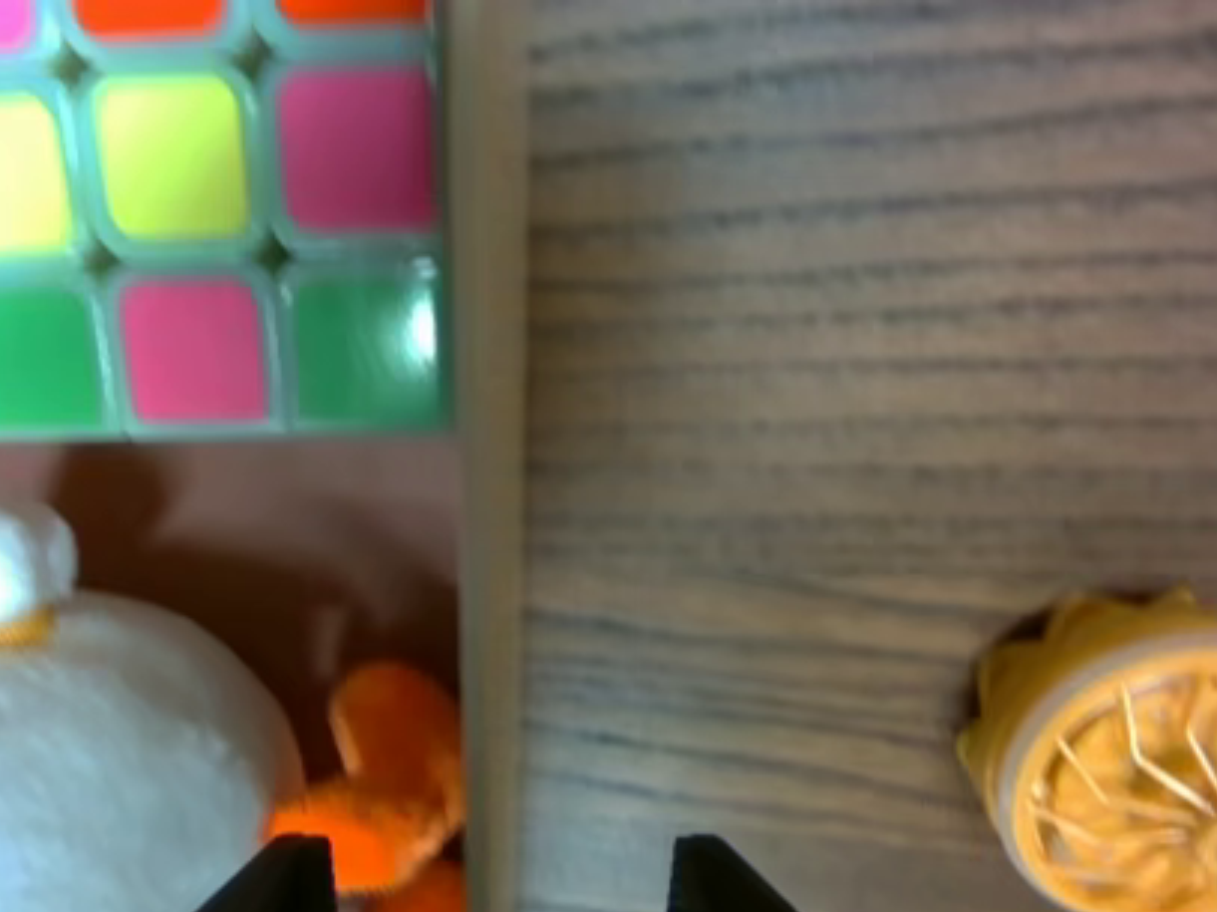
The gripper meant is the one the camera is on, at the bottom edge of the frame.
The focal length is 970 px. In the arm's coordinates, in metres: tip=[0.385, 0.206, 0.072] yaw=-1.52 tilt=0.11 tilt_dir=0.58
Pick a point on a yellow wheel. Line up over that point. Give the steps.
Yellow wheel: at (1164, 743)
Spot straight below the gripper: (509, 598)
Error right in the picture ~ 0.099 m
Error up in the picture ~ -0.012 m
Picture right, in the arm's axes = (cos(yaw), sin(yaw)) = (cos(-1.52), sin(-1.52)) = (0.051, -0.999)
Picture up, in the arm's axes = (-sin(yaw), cos(yaw)) = (0.999, 0.051)
Move = error right * picture right + error up * picture up = 0.099 * (0.051, -0.999) + (-0.012) * (0.999, 0.051) = (-0.007, -0.100) m
Target = tip + move = (0.385, 0.206) + (-0.007, -0.100) = (0.378, 0.106) m
Distance to move = sqrt((-0.007)**2 + (-0.100)**2) = 0.100 m
Lined up before the move (within 0.02 m)? 0.100 >= 0.02, so no
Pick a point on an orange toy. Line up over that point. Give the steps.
Orange toy: at (387, 808)
Spot straight below the gripper: (509, 598)
Error right in the picture ~ -0.017 m
Error up in the picture ~ -0.023 m
Picture right, in the arm's axes = (cos(yaw), sin(yaw)) = (cos(-1.52), sin(-1.52)) = (0.051, -0.999)
Picture up, in the arm's axes = (-sin(yaw), cos(yaw)) = (0.999, 0.051)
Move = error right * picture right + error up * picture up = -0.017 * (0.051, -0.999) + (-0.023) * (0.999, 0.051) = (-0.024, 0.016) m
Target = tip + move = (0.385, 0.206) + (-0.024, 0.016) = (0.361, 0.222) m
Distance to move = sqrt((-0.024)**2 + 0.016**2) = 0.029 m
Lined up before the move (within 0.02 m)? 0.029 >= 0.02, so no
